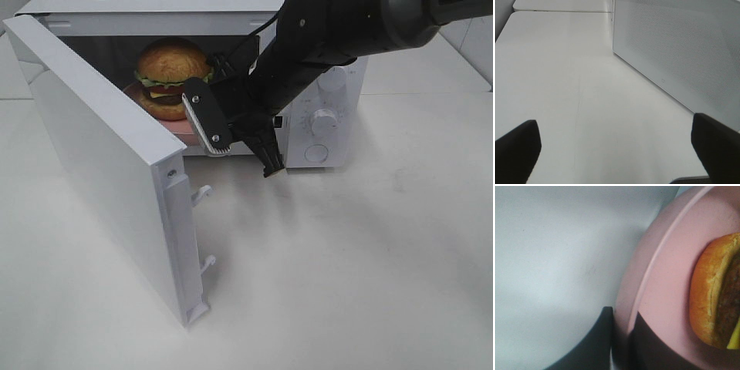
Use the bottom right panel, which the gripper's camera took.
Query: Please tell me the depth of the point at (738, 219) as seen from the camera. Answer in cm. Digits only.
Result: 16.3
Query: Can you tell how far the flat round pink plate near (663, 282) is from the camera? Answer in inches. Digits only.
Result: 5.5
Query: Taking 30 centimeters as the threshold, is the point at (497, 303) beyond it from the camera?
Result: Nope.
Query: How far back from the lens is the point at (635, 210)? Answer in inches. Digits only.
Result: 9.8
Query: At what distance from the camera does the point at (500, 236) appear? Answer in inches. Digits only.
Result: 6.7
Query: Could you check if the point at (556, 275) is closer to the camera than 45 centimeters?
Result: Yep.
